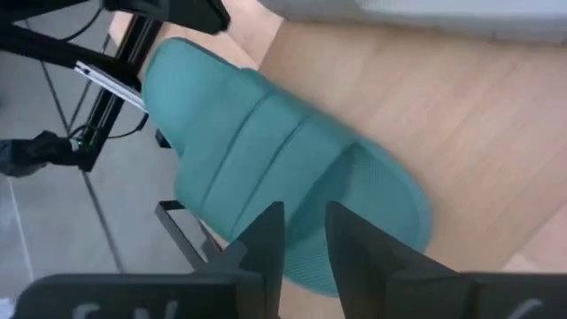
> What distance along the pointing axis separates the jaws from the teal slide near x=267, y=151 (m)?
0.036
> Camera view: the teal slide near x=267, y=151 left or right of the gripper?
left
